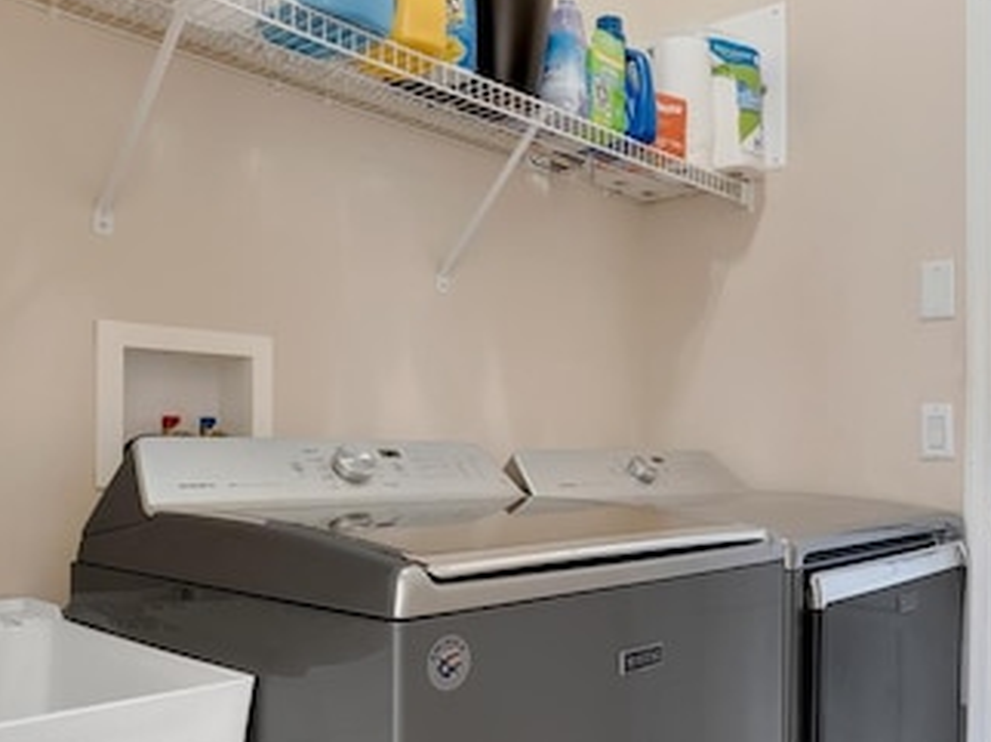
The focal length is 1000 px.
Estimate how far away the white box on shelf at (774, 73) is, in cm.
232.2
